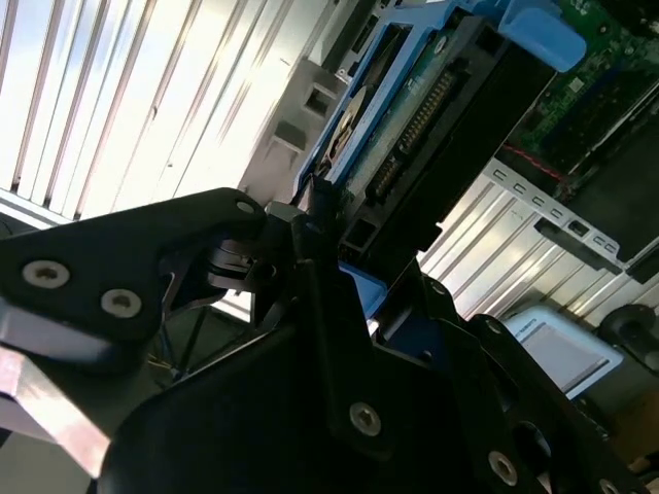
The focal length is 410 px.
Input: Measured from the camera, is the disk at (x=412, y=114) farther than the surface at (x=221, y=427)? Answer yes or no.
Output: yes
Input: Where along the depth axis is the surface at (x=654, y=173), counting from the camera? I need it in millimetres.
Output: around 420 millimetres
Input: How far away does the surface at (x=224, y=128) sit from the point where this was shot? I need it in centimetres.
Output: around 48.2 centimetres
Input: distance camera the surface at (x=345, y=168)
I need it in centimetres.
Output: around 15.4 centimetres
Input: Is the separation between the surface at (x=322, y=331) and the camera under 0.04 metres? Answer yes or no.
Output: no
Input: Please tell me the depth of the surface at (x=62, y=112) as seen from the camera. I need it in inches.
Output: around 18.6 inches
